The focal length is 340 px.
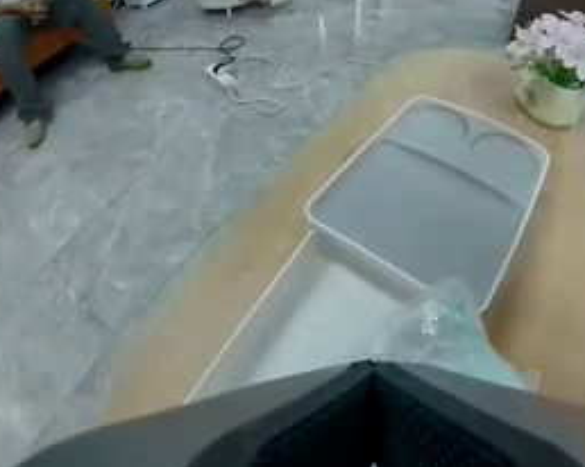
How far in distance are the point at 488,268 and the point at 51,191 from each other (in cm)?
150.7

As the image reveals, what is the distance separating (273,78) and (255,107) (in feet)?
0.718

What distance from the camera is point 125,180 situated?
4.035ft

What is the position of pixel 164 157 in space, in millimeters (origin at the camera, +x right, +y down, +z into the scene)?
(-483, -275, 1263)

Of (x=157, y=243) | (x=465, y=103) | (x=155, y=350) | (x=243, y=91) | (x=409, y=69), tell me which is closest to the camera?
(x=155, y=350)

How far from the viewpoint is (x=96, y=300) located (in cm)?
98.4

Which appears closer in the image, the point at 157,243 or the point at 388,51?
the point at 157,243

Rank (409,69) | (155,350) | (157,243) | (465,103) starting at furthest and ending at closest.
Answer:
(157,243) → (409,69) → (465,103) → (155,350)

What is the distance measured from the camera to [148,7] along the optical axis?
7.249 ft

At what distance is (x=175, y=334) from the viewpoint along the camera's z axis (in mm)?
402

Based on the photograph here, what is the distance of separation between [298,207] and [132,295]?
72.1 cm

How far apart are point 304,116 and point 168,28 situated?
1338 millimetres

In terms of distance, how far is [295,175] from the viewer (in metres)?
0.501

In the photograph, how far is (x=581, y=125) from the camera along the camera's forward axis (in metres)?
0.487

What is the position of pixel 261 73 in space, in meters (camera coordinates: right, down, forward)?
(-0.159, -0.729, 1.495)

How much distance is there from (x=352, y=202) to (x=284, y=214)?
0.437 feet

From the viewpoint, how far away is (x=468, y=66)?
61.3 cm

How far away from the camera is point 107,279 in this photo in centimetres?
101.5

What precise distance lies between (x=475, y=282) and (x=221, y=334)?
0.280 m

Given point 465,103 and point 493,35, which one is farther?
point 493,35

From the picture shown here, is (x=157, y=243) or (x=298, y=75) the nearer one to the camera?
(x=157, y=243)

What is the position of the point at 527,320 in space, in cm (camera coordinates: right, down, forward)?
(26.6, 10.8, 33.6)

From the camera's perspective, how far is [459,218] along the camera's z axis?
32.7 cm
